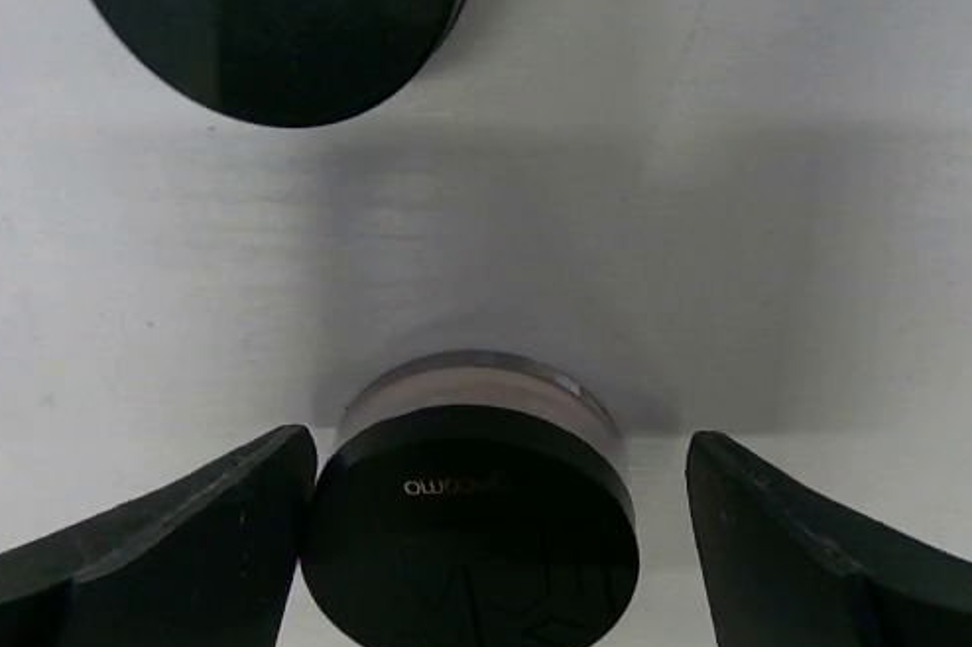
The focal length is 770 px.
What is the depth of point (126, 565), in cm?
8.1
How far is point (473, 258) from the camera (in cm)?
13.6
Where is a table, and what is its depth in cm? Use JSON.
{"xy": [933, 168], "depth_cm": 12.7}
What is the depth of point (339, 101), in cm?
9.1
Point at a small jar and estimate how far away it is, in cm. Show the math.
Position in the image: (475, 535)
Edges: (311, 514), (632, 514)
Apparent size = 632 - 311 = 321 px
Physical size ≈ 5.7 cm
Depth = focal length * physical size / apparent size = 770 * 5.7 / 321 = 13.7 cm
